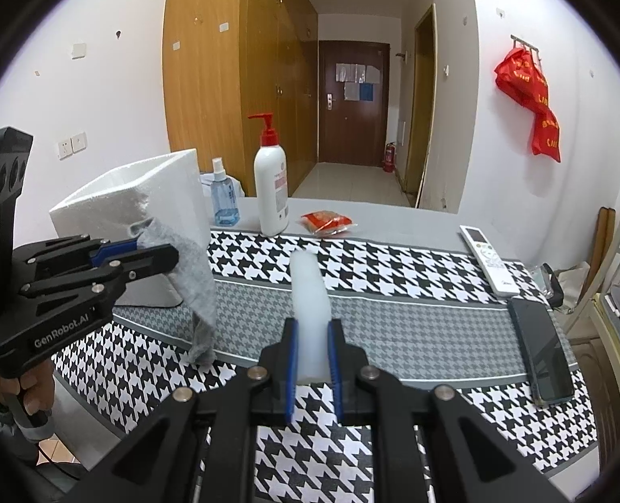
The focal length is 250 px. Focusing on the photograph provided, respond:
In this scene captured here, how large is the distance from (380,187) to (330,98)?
65.36 inches

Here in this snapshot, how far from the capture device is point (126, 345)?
0.216 m

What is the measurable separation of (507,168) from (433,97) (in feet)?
3.018

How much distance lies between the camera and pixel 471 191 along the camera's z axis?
3.602 feet

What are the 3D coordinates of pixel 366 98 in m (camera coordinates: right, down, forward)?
(0.820, -2.269, 3.058)

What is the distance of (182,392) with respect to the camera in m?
0.060

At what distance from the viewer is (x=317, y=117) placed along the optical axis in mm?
3334

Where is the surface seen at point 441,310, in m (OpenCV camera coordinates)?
(0.159, 0.070, 0.262)

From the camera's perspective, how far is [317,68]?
2.899 m

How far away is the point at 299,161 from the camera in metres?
2.720

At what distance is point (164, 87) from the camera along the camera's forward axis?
1152 mm

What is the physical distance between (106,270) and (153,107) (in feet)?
5.467

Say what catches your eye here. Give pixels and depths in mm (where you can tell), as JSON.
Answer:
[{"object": "blue spray bottle", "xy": [224, 202], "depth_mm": 425}, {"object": "white foam strip", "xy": [310, 294], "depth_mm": 132}, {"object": "white foam box", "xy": [131, 198], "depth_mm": 188}, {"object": "white pump bottle", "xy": [271, 190], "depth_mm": 364}, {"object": "houndstooth cloth", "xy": [412, 270], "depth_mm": 328}, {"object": "dark phone", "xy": [545, 350]}]

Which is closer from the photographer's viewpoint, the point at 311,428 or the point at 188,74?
the point at 311,428

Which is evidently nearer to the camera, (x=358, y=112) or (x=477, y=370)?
(x=477, y=370)

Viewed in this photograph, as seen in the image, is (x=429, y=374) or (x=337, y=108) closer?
(x=429, y=374)

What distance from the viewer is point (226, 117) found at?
4.110 feet

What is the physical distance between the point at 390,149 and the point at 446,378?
11.973 ft
